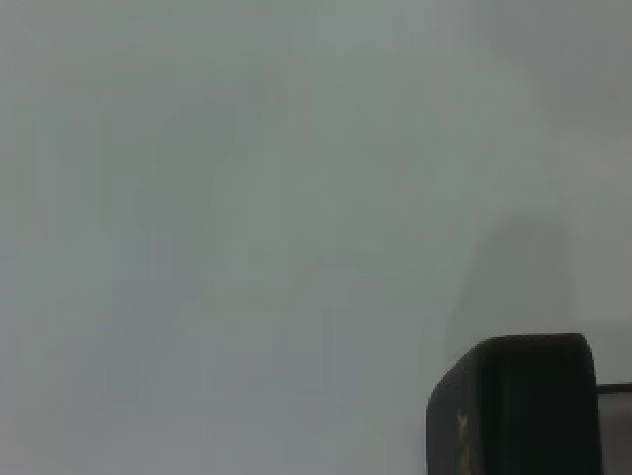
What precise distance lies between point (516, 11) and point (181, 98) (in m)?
0.10

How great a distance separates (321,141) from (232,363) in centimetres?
6.4

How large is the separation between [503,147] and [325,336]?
65mm

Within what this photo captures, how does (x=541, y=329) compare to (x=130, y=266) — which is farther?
(x=130, y=266)

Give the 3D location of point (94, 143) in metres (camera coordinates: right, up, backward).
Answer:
(-0.067, 0.029, -0.388)

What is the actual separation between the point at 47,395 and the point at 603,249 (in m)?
0.16

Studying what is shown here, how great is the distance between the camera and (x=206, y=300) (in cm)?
35.2

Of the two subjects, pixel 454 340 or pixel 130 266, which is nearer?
pixel 454 340

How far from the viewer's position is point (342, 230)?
33.6 centimetres

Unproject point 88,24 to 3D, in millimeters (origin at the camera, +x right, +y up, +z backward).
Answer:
(-72, 67, -403)

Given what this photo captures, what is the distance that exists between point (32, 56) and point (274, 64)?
94 mm

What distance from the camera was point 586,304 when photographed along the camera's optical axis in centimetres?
29.7

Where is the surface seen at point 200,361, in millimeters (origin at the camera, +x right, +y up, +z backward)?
(-31, -33, -347)

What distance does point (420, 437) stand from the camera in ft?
1.01

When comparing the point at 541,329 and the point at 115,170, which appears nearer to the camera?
the point at 541,329

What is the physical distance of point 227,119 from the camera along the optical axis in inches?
14.39

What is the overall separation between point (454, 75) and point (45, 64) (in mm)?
144

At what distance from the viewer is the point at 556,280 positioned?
302 millimetres

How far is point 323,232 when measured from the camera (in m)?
0.34

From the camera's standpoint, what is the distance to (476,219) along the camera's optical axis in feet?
1.04

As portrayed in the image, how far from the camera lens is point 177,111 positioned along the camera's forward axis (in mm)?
376
